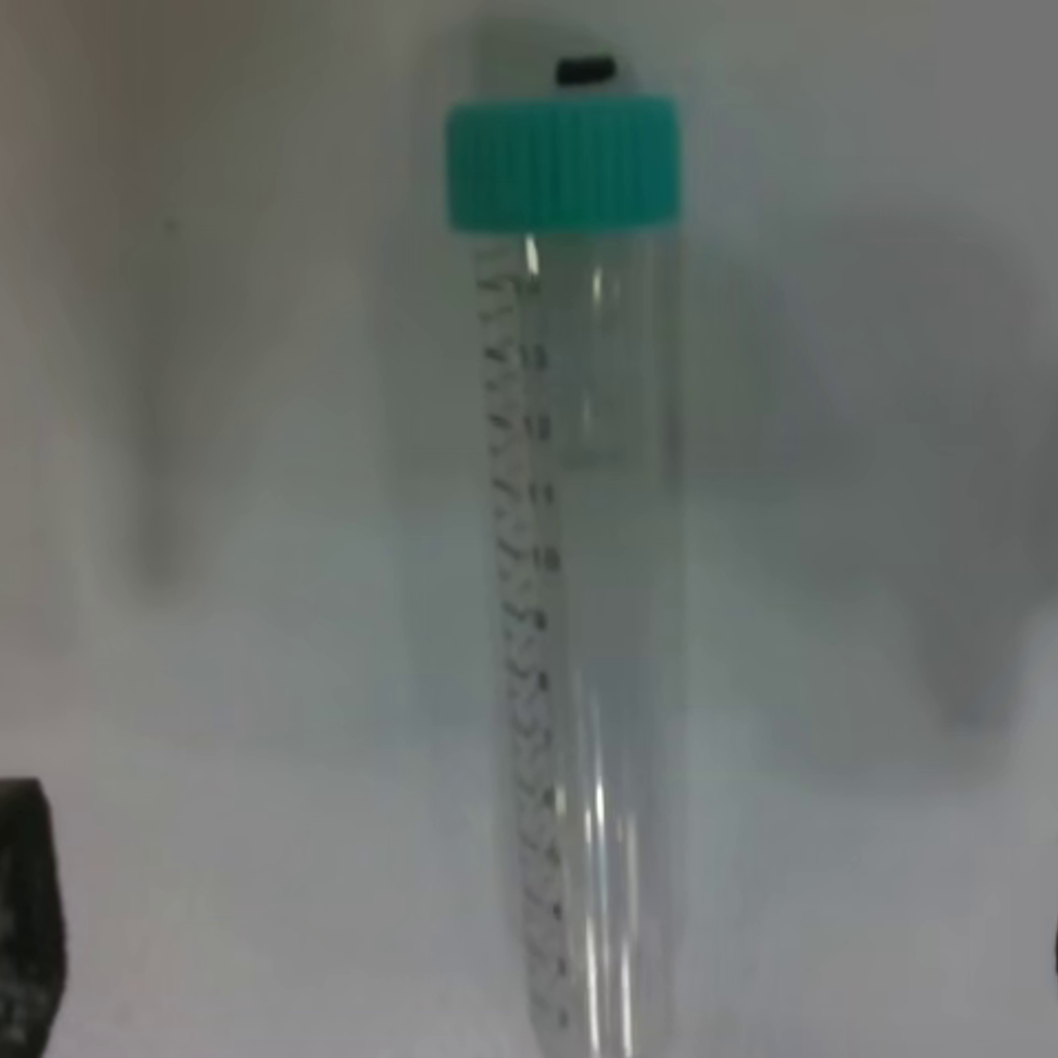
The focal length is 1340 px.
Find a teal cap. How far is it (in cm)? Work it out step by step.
Pixel: (567, 164)
Endpoints: (449, 168), (678, 160)
Size in the image = sqrt((678 - 449)^2 + (168 - 160)^2) = 229 px
Actual size: about 2.2 cm
Distance = focal length * actual size / size in the image = 1340 * 2.2 / 229 = 12.9 cm
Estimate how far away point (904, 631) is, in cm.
14.9
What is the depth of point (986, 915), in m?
0.16
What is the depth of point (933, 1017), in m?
0.16
